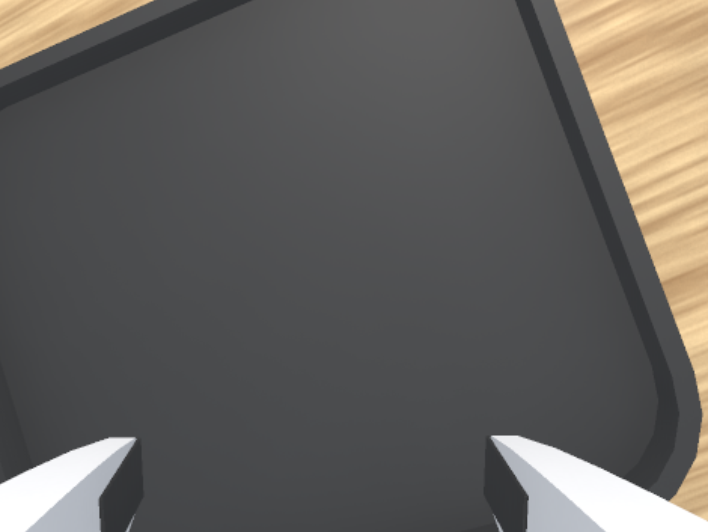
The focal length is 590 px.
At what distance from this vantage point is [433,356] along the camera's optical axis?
21.5 cm

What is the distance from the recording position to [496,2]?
0.210m

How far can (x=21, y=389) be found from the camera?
0.232 m

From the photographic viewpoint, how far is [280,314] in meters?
0.220

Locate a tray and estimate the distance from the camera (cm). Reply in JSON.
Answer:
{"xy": [306, 262], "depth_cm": 21.9}

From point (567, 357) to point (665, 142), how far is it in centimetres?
8.1

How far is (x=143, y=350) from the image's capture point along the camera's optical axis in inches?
8.90

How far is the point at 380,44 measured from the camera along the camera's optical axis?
214 mm

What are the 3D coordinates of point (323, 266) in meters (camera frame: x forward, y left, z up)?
(0.218, 0.012, 0.000)

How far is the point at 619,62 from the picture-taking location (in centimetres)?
20.9

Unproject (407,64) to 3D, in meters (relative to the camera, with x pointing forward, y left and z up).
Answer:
(0.213, -0.019, 0.073)

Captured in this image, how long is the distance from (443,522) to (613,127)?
0.152 m

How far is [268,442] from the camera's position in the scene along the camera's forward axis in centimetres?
22.2

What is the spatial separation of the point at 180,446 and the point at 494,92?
177mm
